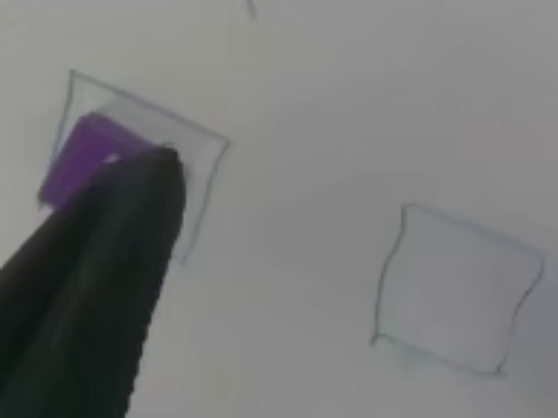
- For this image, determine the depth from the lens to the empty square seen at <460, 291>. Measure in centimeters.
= 30.9
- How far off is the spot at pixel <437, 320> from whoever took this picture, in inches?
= 12.3
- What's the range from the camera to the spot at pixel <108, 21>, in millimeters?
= 301
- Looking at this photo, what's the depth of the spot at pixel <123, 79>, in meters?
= 0.305
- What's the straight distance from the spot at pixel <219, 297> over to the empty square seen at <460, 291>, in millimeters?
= 79
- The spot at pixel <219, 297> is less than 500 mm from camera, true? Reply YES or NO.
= YES
